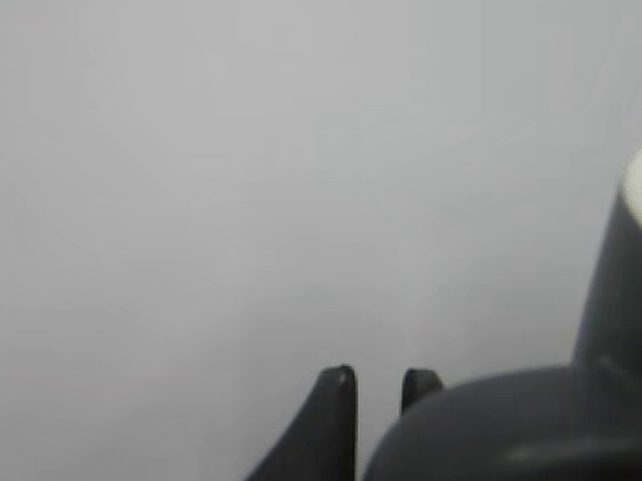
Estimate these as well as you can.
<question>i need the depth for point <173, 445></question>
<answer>The depth is 399 mm.</answer>
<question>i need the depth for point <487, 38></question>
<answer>The depth is 347 mm.</answer>
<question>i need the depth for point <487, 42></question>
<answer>The depth is 348 mm.</answer>
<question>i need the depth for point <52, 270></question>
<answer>The depth is 355 mm.</answer>
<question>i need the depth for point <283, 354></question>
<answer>The depth is 389 mm.</answer>
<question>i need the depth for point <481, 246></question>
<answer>The depth is 384 mm.</answer>
